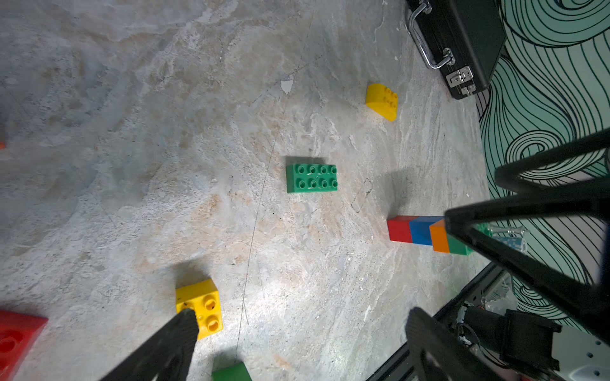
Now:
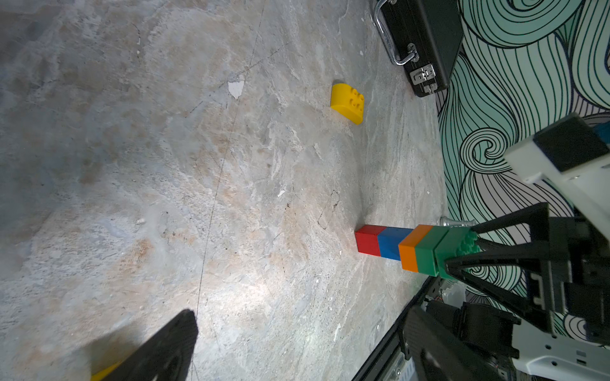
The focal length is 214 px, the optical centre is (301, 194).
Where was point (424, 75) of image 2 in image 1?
[461, 77]
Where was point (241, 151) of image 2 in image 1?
[288, 135]
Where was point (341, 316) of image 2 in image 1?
[372, 298]
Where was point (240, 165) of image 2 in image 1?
[287, 147]
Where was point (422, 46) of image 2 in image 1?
[458, 50]
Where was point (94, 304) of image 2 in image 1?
[181, 236]
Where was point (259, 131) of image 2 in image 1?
[303, 120]
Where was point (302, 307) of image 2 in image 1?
[335, 280]
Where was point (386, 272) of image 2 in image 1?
[419, 267]
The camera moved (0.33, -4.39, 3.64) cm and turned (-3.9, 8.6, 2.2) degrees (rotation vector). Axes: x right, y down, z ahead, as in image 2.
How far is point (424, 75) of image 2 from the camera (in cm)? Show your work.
In image 1: (461, 77)
Lens distortion: small, but non-square pixels can throw off triangulation
Depth by eye ≈ 44.0 cm
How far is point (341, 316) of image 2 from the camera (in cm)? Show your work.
In image 1: (372, 298)
Lens distortion: small, but non-square pixels can throw off triangulation
Depth by eye ≈ 31.2 cm
